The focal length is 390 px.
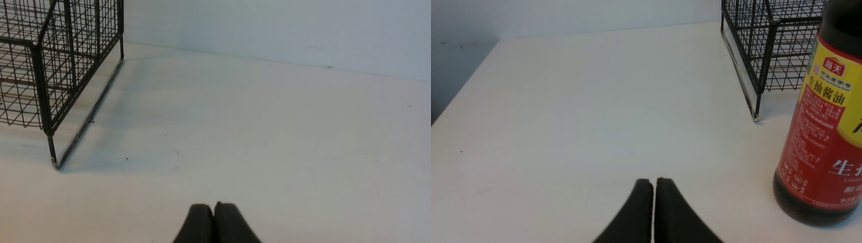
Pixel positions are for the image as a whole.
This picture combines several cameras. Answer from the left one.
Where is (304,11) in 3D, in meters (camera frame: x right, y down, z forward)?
(0.112, -0.139, 0.509)

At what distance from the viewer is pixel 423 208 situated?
1.120 feet

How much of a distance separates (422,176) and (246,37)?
0.275 m

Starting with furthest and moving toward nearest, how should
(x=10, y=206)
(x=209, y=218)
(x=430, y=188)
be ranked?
(x=430, y=188) > (x=10, y=206) > (x=209, y=218)

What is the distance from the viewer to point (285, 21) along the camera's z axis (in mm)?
519

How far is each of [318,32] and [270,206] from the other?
28.5cm

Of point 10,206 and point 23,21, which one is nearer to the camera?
point 10,206

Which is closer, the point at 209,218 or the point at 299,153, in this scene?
the point at 209,218

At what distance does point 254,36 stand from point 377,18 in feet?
0.501

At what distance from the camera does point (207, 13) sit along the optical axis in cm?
52.5

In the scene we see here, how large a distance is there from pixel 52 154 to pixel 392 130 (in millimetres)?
345

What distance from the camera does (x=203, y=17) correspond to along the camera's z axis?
52.9 centimetres

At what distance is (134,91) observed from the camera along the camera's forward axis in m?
0.454

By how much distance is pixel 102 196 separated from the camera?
31.5 cm

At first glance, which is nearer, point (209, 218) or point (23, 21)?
point (209, 218)

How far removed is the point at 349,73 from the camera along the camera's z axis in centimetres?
53.5

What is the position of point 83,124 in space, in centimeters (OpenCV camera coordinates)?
(-13.2, 0.3, 39.1)

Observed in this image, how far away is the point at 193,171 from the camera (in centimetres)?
35.0

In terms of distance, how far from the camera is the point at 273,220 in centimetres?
31.3

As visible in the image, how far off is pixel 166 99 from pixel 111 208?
6.74 inches

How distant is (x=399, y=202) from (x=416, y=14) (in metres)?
0.264

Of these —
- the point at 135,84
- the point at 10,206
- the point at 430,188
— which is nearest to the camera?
the point at 10,206

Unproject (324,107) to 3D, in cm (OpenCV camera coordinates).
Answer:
(12.6, -1.6, 46.1)
